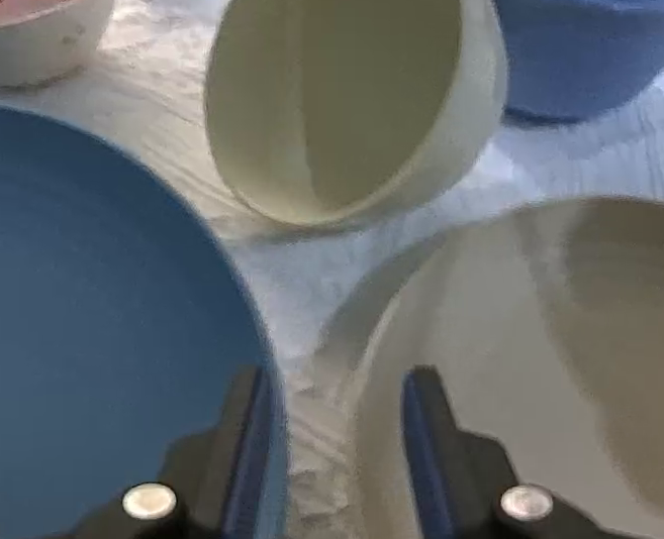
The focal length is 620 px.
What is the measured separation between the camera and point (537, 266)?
205mm

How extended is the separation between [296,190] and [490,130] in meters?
0.079

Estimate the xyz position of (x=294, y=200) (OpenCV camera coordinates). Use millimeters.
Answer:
(-14, -26, 235)

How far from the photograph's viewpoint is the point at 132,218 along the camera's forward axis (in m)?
0.183

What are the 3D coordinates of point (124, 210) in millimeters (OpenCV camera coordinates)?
(-64, -18, 183)

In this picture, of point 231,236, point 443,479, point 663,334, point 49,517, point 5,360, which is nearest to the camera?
point 443,479

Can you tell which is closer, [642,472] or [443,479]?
[443,479]

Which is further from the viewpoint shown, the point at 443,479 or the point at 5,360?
the point at 5,360

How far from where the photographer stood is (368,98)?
9.80 inches

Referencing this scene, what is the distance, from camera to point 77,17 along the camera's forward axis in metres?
0.274

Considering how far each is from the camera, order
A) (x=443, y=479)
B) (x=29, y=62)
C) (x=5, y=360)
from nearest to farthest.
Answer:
(x=443, y=479), (x=5, y=360), (x=29, y=62)

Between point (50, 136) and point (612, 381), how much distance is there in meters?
0.197

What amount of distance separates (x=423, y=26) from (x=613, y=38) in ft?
0.257

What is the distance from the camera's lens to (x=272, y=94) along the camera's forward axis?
0.842 feet

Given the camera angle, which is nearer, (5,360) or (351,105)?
(5,360)

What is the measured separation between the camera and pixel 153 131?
0.281 meters

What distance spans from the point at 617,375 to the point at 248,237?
5.62 inches

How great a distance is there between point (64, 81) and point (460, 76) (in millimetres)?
240

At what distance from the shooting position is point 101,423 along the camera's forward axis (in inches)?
6.70

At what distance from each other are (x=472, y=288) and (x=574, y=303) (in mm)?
41

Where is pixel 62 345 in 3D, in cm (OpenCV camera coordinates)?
(-8.3, 2.4, 17.8)

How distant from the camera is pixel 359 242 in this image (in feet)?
0.770

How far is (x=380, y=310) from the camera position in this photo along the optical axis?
214 mm
